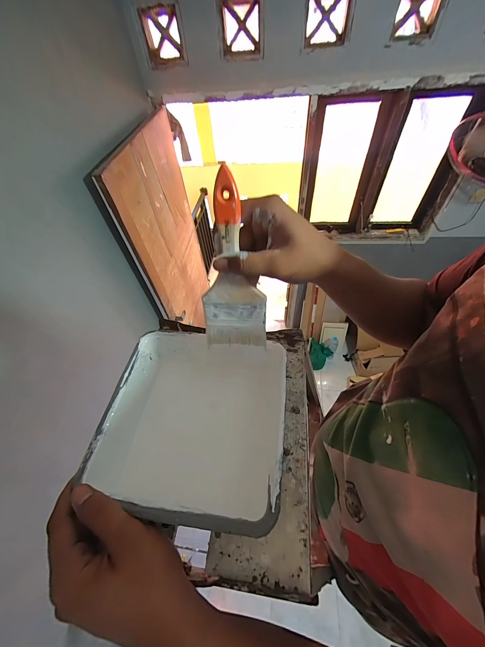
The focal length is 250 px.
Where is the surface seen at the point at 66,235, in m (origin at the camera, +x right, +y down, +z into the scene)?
(-0.797, -0.398, 1.136)

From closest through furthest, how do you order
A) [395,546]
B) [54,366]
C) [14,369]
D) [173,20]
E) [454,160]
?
[395,546] → [14,369] → [54,366] → [173,20] → [454,160]

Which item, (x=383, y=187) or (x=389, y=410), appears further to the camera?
(x=383, y=187)

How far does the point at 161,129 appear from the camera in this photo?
126.0cm

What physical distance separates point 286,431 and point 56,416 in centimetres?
83.9

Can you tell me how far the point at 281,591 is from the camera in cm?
23.7

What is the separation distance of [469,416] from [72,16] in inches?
58.98

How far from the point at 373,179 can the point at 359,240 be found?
37.8 cm

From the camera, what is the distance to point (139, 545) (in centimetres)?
21.0

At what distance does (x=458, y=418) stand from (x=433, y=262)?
201.3cm

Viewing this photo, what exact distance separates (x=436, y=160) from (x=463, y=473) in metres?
2.00

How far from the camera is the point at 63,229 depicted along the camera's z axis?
3.641 feet

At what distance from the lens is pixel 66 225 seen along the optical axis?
43.16 inches

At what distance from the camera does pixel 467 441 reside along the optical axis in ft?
0.61

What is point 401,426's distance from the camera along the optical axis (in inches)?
9.93

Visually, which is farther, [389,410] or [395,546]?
[389,410]

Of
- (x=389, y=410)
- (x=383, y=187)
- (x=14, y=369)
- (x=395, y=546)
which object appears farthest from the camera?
(x=383, y=187)

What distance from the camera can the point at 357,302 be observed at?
349mm

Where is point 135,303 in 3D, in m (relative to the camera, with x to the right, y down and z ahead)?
(-0.647, -0.122, 1.517)

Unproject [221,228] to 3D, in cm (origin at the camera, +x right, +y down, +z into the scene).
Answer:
(-2.1, -9.4, 24.8)

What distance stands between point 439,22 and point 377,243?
1017mm

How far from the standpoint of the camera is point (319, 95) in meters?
1.19

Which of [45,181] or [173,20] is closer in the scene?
[45,181]
